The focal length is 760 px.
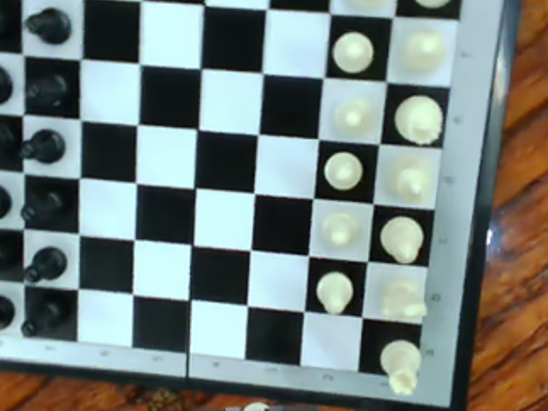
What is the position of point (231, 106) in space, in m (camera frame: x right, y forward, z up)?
(-0.016, 0.286, 0.037)

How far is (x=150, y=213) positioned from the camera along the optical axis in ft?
0.977

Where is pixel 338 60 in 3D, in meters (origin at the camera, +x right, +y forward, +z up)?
(0.023, 0.275, 0.052)

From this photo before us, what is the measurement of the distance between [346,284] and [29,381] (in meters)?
0.150

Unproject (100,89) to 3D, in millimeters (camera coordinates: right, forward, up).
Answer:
(-66, 290, 44)

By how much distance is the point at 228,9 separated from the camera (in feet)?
0.917

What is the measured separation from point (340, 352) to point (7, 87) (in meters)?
0.163

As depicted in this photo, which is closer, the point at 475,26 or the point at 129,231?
the point at 475,26

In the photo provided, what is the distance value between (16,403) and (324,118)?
187 millimetres

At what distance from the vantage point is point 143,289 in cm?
30.4

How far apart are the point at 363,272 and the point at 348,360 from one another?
3.7cm

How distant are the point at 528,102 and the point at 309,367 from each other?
0.131 meters

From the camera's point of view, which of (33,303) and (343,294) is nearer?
(343,294)

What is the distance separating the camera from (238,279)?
29.9cm

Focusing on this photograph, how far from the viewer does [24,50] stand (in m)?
0.290

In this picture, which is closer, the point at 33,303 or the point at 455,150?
the point at 455,150

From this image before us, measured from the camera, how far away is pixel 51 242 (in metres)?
0.304

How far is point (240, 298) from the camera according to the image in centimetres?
30.1

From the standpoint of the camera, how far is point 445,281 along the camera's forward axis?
0.290m

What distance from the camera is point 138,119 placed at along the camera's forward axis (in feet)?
0.954

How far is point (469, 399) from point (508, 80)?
13.0 cm
